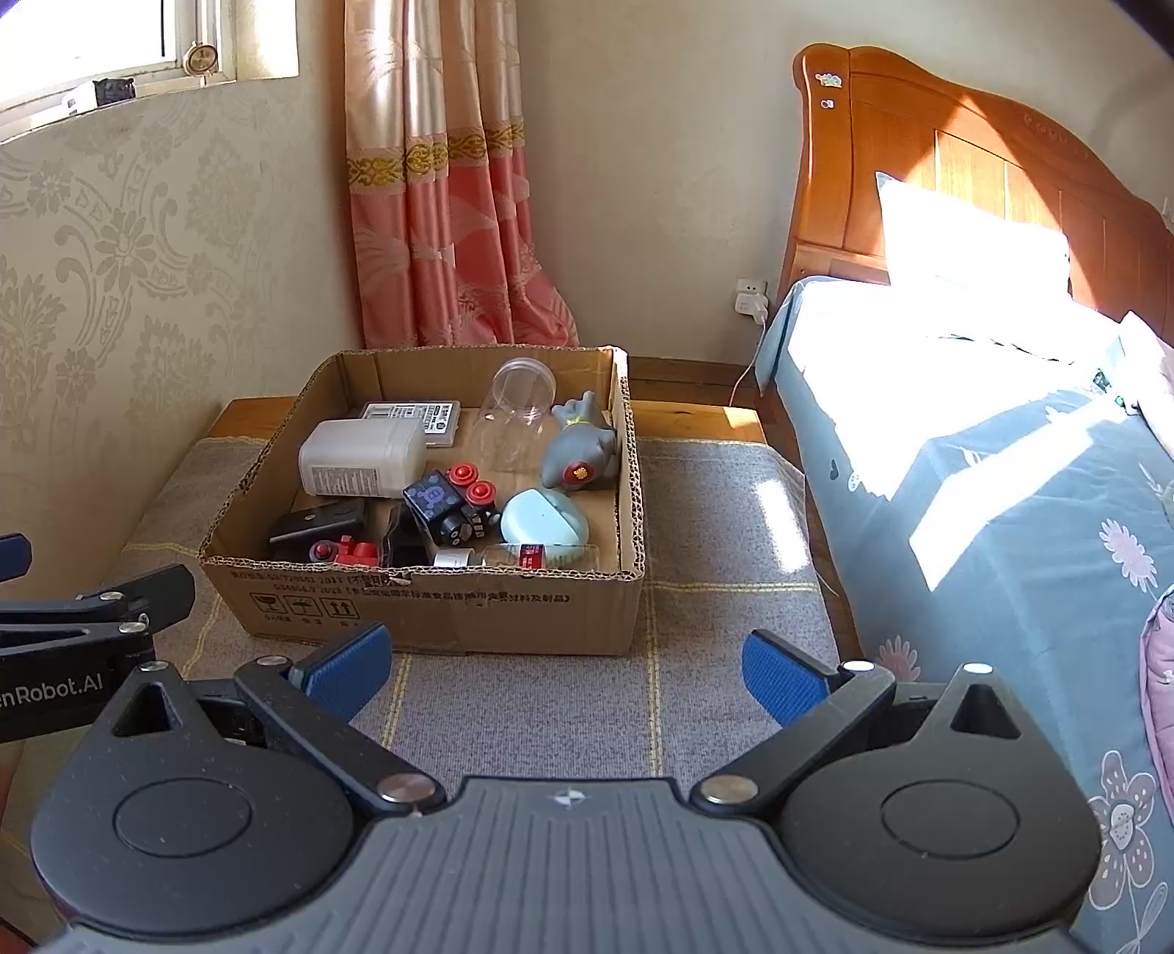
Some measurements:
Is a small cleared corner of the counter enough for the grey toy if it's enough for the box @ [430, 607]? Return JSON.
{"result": "yes"}
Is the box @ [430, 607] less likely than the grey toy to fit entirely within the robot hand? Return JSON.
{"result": "yes"}
